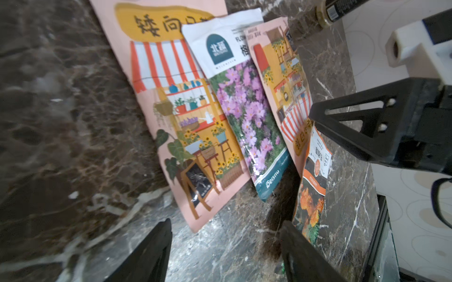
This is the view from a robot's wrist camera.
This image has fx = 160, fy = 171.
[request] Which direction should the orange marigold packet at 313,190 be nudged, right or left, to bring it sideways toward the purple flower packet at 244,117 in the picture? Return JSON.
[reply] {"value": "left"}
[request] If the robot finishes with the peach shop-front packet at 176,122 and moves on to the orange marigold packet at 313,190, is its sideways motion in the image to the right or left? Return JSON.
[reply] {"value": "right"}
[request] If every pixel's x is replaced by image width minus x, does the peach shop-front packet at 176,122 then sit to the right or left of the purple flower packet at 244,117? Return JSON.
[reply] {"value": "right"}
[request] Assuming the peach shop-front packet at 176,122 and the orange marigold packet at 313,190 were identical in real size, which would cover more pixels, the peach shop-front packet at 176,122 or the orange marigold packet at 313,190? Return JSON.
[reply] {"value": "the peach shop-front packet"}
